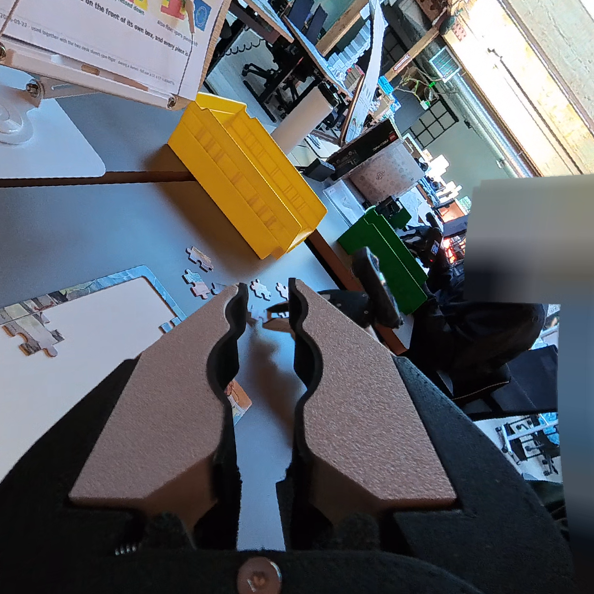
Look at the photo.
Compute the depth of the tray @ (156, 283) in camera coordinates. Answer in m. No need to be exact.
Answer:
0.45 meters.
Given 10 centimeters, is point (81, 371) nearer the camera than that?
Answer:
No.
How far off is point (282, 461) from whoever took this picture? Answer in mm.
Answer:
444 millimeters.
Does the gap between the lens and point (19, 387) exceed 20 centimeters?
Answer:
Yes.
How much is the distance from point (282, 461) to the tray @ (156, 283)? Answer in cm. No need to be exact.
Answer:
26 centimeters.
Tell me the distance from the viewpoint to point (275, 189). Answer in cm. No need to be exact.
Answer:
83 centimeters.
